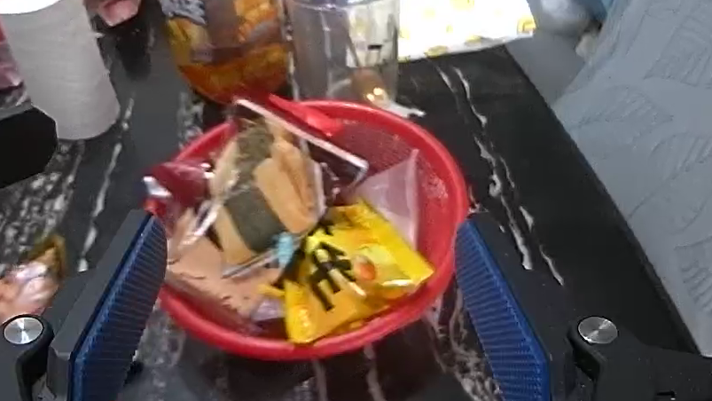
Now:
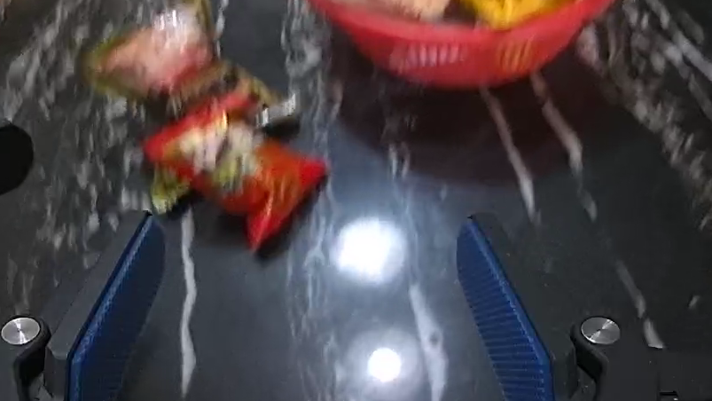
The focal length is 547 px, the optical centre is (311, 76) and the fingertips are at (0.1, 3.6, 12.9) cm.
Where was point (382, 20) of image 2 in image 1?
[200, 314]
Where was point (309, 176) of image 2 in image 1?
out of view
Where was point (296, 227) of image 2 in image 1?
out of view
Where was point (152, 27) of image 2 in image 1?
[9, 277]
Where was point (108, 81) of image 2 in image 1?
out of view
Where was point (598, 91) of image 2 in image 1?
[432, 356]
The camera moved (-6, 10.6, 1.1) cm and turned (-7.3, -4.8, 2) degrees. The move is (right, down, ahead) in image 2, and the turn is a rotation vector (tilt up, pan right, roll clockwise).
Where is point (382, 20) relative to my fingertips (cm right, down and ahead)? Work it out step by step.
Same point in image 1: (200, 314)
Lens distortion: too large to triangulate
Estimated depth ≈ 24.0 cm
Right of the camera = (x - centre x) * depth / focal length = (382 - 311) * 24.0 / 547 = 3.1 cm
Down from the camera = (y - centre y) * depth / focal length = (20 - 76) * 24.0 / 547 = -2.5 cm
Offset = (right, down, depth) - fingertips = (3.1, -2.5, 24.0) - (0.1, 3.6, 12.9) = (3.0, -6.1, 11.1) cm
Between the fingers? no
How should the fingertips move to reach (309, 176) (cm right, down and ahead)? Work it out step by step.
Same point in image 1: out of view, so can't triangulate
Estimated depth ≈ 24.0 cm
Right of the camera = (x - centre x) * depth / focal length = (309 - 311) * 24.0 / 547 = -0.1 cm
Down from the camera = (y - centre y) * depth / focal length = (176 - 76) * 24.0 / 547 = 4.4 cm
Offset = (right, down, depth) - fingertips = (-0.1, 4.4, 24.0) - (0.1, 3.6, 12.9) = (-0.2, 0.8, 11.1) cm
Between the fingers? no
